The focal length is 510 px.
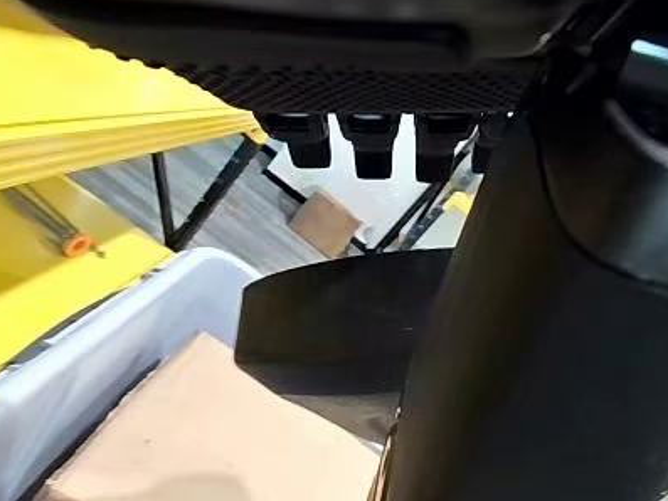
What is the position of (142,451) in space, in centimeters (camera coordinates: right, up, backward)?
(-16.7, -17.9, -49.7)

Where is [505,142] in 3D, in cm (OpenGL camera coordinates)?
(2.2, 1.4, -6.2)

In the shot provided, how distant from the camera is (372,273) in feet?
0.63

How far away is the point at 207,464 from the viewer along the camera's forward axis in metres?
0.52

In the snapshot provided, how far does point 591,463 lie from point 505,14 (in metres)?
0.06

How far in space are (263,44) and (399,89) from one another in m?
0.02

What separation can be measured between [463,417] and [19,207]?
3.518 ft

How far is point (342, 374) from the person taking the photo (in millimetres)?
189

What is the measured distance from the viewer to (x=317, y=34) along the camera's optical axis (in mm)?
54

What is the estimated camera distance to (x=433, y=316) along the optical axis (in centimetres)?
7.5

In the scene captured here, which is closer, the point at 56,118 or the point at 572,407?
the point at 572,407

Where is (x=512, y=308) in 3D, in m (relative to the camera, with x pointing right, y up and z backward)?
(0.021, -0.007, -0.059)

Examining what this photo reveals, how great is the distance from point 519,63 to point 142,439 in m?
0.52

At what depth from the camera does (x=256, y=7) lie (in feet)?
0.17

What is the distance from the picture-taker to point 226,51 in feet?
0.20

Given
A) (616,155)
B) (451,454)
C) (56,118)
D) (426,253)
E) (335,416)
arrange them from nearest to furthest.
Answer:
1. (616,155)
2. (451,454)
3. (426,253)
4. (335,416)
5. (56,118)

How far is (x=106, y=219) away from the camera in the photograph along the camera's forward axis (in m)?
1.10

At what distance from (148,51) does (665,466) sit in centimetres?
8.2

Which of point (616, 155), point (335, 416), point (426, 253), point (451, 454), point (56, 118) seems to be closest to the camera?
point (616, 155)

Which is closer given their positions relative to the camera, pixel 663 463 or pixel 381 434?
pixel 663 463

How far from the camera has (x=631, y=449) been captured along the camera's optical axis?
59 mm

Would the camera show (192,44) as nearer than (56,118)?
Yes

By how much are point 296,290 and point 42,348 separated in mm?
310
